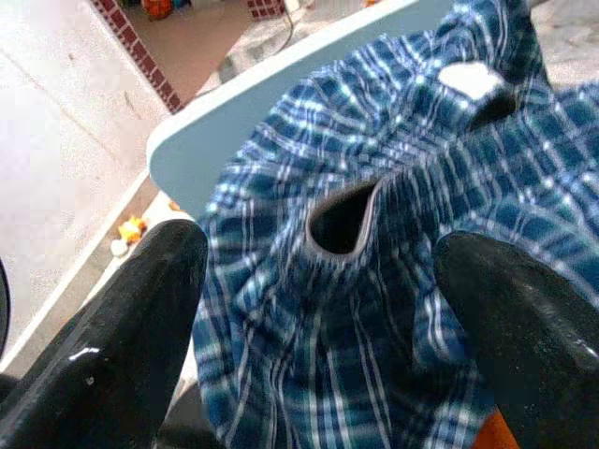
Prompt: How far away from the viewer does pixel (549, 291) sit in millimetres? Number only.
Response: 67

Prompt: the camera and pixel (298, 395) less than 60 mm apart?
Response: No.

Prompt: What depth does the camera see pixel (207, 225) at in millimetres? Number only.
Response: 166

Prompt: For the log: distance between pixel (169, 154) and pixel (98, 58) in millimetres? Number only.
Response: 990

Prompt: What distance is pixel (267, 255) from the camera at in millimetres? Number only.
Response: 153

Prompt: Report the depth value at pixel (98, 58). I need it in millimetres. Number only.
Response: 1106

